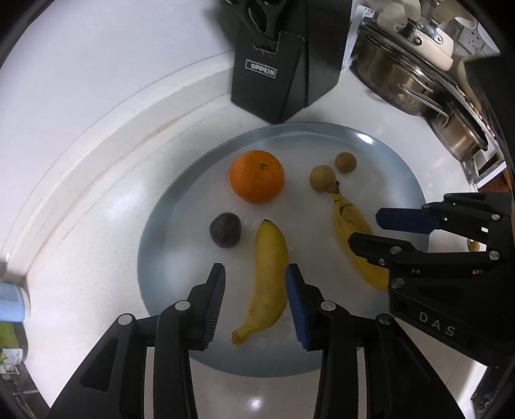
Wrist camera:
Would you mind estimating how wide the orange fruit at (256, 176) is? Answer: Approx. 1.8 inches.
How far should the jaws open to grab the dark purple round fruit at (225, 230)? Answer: Approx. 1.0 inches.
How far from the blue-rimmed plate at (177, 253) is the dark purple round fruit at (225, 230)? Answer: Approx. 2.0 inches.
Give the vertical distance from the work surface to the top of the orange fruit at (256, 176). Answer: Approx. 1.8 inches.
